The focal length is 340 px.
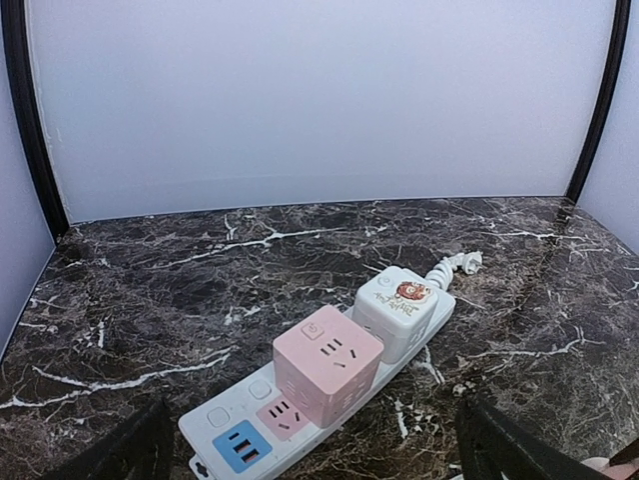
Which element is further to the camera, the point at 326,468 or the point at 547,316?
the point at 547,316

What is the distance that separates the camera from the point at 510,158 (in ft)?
2.122

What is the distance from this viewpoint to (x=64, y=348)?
0.975ft

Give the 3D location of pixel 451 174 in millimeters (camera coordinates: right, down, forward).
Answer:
(281, -134, 638)

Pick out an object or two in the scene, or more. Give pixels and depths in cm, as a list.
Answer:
- pink cube [327,365]: 21.8 cm
- strip [240,435]: 22.5 cm
- white cube [399,310]: 26.2 cm

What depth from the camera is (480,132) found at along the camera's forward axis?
1.954ft

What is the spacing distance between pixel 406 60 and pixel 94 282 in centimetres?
57.3

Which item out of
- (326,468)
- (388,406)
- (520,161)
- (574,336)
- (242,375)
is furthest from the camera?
(520,161)

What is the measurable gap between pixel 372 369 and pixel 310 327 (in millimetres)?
55

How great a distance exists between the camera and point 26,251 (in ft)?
1.358

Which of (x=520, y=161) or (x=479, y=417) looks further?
(x=520, y=161)

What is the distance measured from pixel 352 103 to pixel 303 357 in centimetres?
42.9

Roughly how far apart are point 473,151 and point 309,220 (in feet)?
1.212

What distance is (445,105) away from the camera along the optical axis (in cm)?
55.1

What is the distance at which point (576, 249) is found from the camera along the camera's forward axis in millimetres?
513

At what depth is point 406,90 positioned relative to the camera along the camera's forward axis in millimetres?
523

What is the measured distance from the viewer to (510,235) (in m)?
0.534

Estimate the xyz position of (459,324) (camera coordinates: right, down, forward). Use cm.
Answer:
(17.4, 9.7, 36.7)
